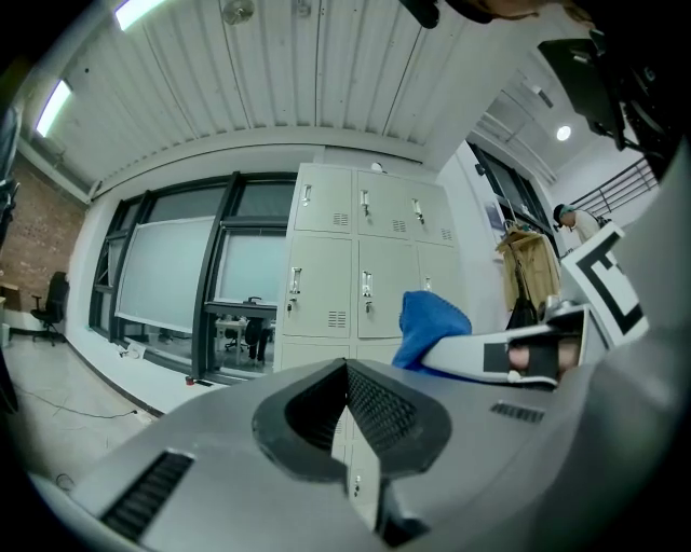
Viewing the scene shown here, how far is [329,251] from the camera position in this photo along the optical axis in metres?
0.69

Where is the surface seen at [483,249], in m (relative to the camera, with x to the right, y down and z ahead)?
(1.448, -0.301, 1.395)

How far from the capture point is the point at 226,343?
1260mm

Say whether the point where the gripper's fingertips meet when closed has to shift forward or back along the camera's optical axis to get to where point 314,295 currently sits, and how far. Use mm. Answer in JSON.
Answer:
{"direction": "forward", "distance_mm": 533}

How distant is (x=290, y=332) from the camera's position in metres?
0.60

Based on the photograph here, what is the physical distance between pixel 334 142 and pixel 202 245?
1.73 metres

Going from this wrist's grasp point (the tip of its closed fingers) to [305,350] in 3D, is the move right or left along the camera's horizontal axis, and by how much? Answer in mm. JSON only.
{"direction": "left", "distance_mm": 160}

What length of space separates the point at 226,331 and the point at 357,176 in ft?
5.40

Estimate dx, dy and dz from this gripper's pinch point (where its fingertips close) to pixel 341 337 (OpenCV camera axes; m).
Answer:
(-0.019, 0.181, 0.508)

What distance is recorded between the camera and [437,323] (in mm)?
117

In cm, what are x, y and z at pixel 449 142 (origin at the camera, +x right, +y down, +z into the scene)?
(104.7, -135.4, 117.8)

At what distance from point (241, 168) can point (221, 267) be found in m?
1.20

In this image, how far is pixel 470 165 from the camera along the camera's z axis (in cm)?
176.2

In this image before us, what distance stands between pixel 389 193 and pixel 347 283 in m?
0.55

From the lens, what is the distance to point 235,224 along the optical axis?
54.36 inches

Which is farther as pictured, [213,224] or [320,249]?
[213,224]

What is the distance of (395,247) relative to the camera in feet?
2.42

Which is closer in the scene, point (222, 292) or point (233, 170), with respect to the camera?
point (222, 292)

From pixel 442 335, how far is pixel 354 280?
1.855 ft

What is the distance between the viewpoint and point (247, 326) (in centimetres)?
131.7

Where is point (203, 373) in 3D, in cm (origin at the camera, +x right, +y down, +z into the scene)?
(-129.1, 87.6, 109.1)

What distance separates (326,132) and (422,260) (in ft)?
5.52

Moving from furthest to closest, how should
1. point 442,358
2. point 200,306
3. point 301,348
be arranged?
point 200,306 > point 301,348 > point 442,358

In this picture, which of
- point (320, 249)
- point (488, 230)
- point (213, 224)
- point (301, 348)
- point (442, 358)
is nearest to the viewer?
point (442, 358)

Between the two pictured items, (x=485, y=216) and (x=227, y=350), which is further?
(x=485, y=216)

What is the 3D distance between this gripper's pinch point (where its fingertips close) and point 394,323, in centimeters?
59.7

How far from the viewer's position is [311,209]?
0.73 m
